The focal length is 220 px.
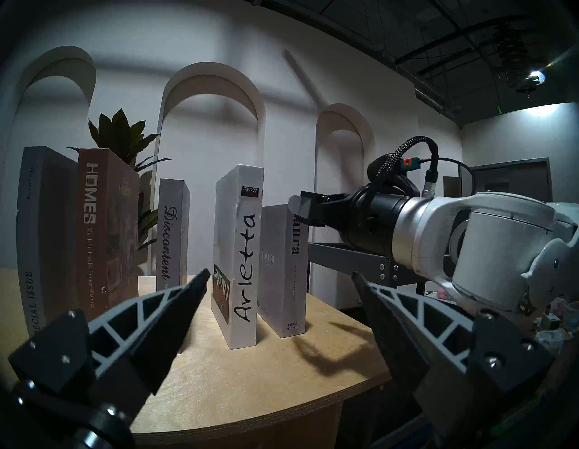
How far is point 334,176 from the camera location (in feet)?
7.588

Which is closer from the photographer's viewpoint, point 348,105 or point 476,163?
point 348,105

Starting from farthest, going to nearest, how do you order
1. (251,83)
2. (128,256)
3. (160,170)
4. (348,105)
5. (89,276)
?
(348,105) → (251,83) → (160,170) → (128,256) → (89,276)

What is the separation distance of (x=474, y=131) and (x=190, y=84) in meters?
4.612

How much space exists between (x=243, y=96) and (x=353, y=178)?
140.4 cm

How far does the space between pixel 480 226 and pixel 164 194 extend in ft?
1.107

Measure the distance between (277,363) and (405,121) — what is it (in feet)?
10.248

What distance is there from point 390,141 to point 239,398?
278.8 centimetres

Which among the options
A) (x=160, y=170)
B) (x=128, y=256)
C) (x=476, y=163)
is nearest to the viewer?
(x=128, y=256)

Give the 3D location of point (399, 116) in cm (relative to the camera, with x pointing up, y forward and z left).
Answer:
(130.9, 253.2, -143.3)

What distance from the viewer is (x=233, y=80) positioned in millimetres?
1787

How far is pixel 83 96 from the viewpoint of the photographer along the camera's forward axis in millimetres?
1309

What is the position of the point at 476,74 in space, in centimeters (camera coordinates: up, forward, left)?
(319.2, 363.3, -415.1)

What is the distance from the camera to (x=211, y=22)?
154.9 cm

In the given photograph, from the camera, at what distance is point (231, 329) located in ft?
1.014

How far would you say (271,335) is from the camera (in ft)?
1.179

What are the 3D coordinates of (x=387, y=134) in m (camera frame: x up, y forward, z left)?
(1.009, 2.413, -1.192)

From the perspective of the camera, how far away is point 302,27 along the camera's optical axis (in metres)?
1.929

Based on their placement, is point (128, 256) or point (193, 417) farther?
point (128, 256)

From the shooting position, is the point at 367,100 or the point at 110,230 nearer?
the point at 110,230

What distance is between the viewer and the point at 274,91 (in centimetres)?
180.5

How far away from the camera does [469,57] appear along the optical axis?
344.8 cm

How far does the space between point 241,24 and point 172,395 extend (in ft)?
7.945
